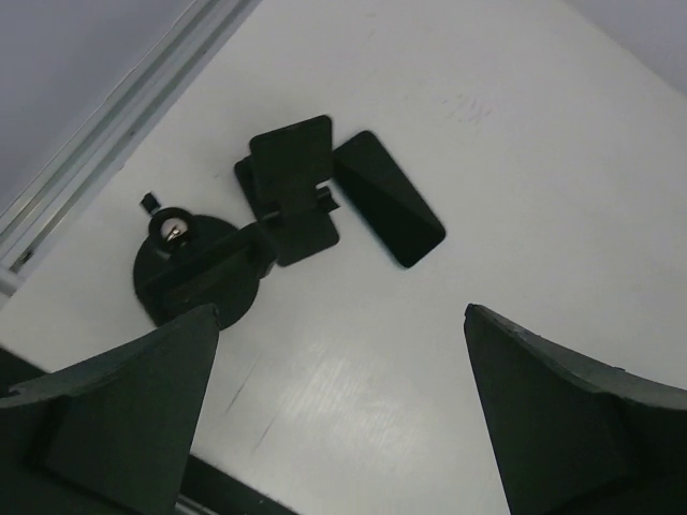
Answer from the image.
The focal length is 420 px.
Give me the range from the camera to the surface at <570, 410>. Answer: approx. 7.9 cm
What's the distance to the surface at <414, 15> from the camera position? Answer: approx. 49.0 cm
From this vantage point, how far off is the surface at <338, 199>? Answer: approx. 43.3 cm
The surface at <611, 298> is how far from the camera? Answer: approx. 49.2 cm
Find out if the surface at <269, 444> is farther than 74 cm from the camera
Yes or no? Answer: no
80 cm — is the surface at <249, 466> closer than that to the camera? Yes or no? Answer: yes
